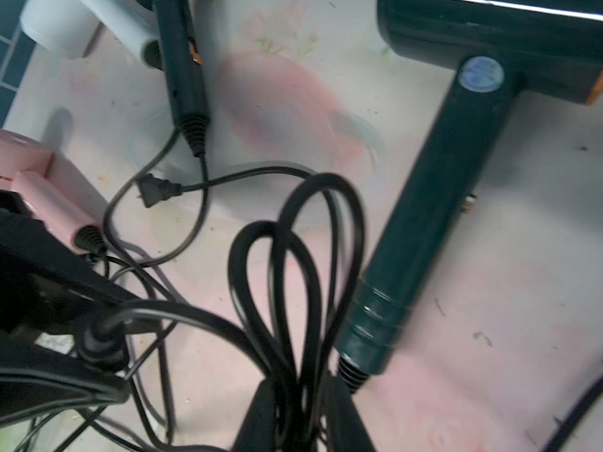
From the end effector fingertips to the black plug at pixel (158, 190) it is twenty-four centimetres.
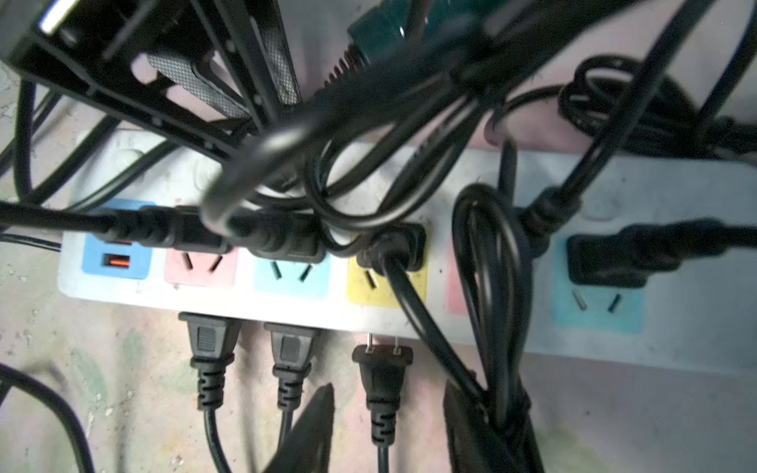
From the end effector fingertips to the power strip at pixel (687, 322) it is twelve centimetres.
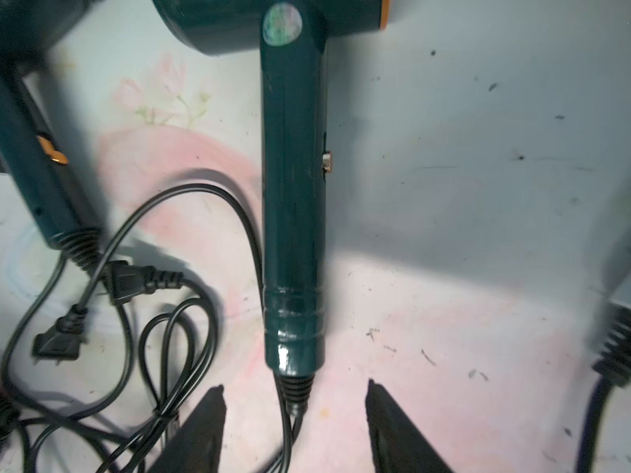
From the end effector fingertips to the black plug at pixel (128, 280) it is fourteen centimetres.
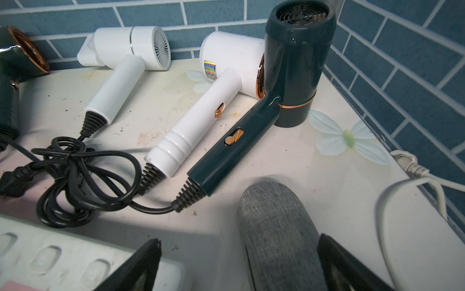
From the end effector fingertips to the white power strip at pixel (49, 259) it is fourteen centimetres.
